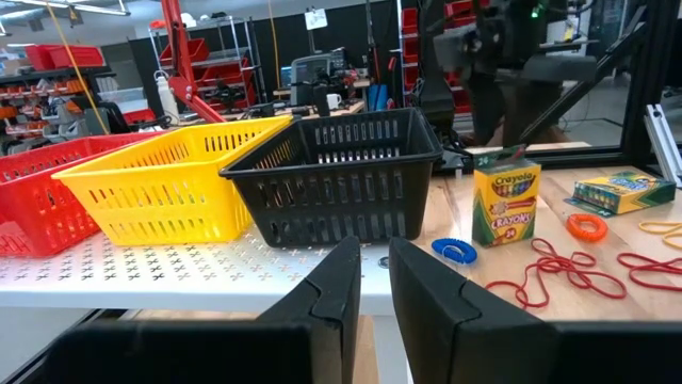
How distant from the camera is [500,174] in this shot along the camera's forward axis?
0.377m

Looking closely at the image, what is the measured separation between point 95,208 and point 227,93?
2754 millimetres

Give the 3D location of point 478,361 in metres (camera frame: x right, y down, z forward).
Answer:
(0.020, 0.024, 0.050)

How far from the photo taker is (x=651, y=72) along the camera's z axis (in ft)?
1.860

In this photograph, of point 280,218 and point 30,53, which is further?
point 30,53

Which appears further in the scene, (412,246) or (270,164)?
(270,164)

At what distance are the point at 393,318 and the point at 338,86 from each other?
2.324 meters

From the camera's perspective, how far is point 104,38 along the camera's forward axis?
4182mm

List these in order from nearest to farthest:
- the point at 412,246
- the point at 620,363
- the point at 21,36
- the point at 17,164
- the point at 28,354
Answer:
the point at 620,363, the point at 412,246, the point at 17,164, the point at 28,354, the point at 21,36

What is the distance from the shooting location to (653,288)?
0.331m

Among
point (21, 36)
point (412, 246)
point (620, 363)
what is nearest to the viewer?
point (620, 363)

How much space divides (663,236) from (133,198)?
552mm

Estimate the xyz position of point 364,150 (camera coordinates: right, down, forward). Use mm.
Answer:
(19, -40, 311)

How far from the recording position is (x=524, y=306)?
0.328 metres

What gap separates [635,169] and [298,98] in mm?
2256

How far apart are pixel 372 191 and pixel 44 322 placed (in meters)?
0.385

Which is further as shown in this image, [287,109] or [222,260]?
[287,109]

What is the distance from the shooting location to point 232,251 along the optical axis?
8.41 inches

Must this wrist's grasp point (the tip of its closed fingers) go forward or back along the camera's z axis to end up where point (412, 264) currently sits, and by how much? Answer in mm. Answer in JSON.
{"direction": "back", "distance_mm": 26}

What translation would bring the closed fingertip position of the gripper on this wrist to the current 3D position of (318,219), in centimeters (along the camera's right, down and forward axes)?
(-2.5, -0.5, 9.0)

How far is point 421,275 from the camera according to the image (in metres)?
0.077

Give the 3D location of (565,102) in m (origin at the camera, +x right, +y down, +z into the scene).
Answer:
(0.399, -0.166, 0.616)

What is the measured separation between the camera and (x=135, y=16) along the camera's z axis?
13.788 ft

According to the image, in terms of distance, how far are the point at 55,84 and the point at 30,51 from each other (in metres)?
0.256

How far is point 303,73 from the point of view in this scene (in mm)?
2827

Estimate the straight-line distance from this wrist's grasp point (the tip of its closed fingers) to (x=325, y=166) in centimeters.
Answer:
7.7

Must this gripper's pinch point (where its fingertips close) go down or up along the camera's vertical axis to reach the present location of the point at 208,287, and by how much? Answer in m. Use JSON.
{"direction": "down", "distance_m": 0.029}
